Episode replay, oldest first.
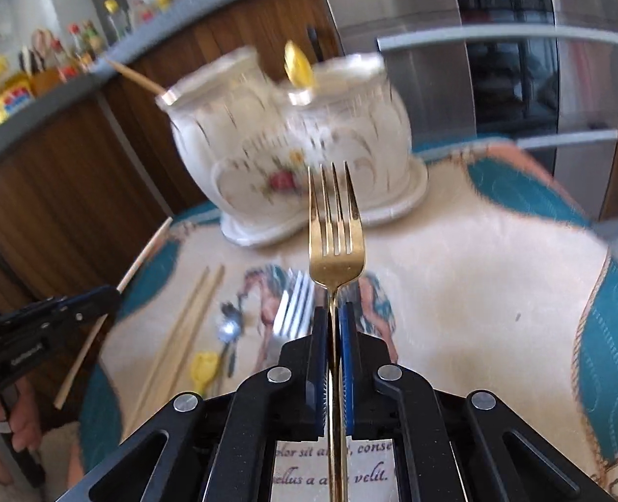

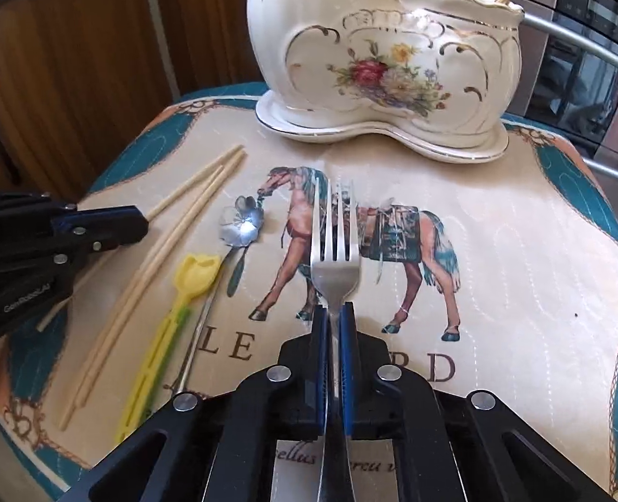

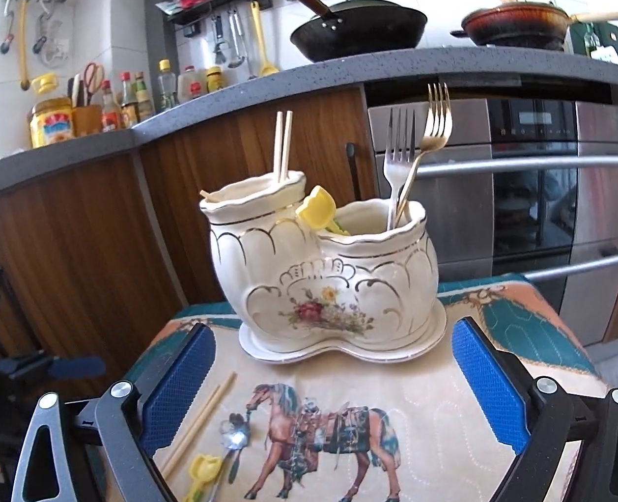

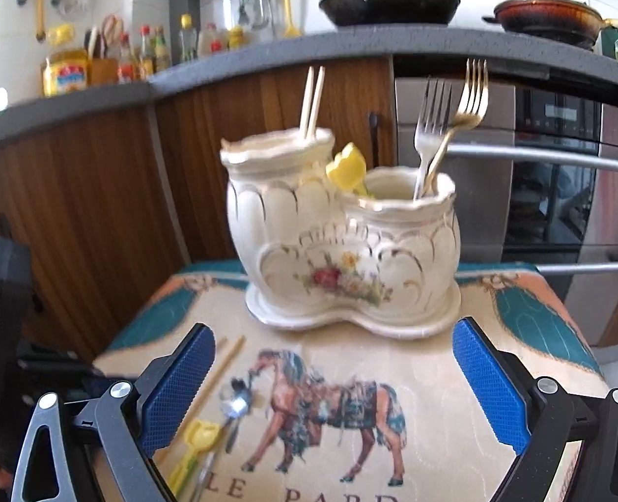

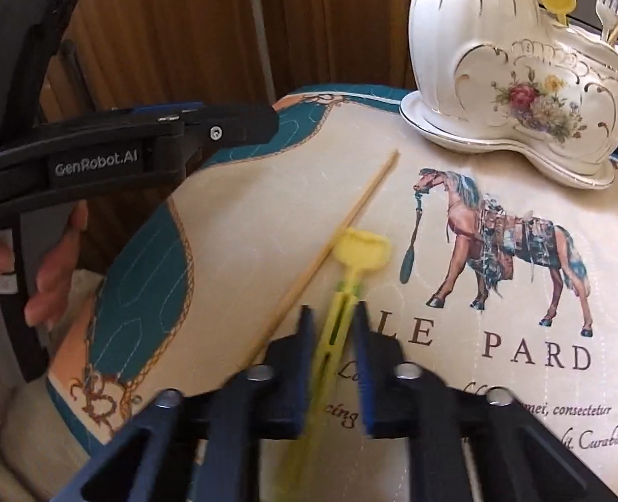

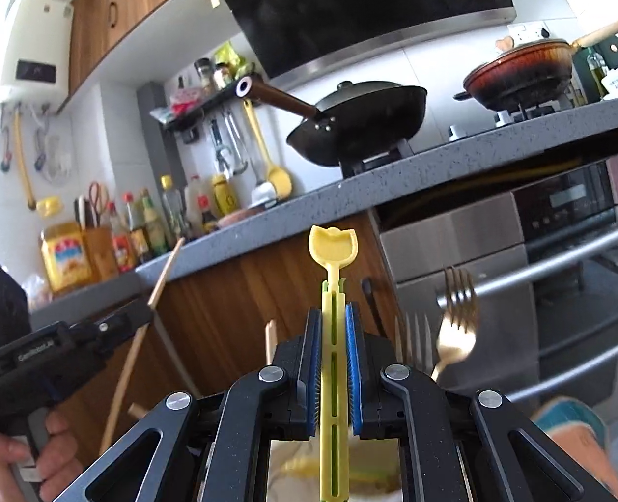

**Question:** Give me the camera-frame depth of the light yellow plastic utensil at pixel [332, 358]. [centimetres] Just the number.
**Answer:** 10.8

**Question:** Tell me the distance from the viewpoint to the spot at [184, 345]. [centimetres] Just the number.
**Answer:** 56.2

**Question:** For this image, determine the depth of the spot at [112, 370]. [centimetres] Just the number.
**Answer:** 42.7

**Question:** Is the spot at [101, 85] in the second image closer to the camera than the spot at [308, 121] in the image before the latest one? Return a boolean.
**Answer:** false

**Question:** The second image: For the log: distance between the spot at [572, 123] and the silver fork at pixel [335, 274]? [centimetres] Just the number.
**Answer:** 174.7

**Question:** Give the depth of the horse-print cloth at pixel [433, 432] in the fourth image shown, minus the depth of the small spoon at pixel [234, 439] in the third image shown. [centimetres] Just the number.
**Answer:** -3.8

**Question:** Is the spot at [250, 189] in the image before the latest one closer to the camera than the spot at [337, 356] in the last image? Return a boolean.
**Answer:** false

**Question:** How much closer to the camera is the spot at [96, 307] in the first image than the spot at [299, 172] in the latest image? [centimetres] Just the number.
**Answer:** 80.8

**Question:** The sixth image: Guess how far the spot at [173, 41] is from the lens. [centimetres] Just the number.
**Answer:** 81.6

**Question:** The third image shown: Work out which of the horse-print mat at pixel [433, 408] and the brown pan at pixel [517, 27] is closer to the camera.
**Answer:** horse-print mat

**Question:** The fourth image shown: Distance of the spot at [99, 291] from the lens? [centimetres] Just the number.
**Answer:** 43.0

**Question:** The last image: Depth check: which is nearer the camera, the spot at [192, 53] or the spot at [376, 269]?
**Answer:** spot at [376, 269]

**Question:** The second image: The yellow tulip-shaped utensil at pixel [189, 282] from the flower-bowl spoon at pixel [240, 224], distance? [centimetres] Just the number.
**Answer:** 4.3

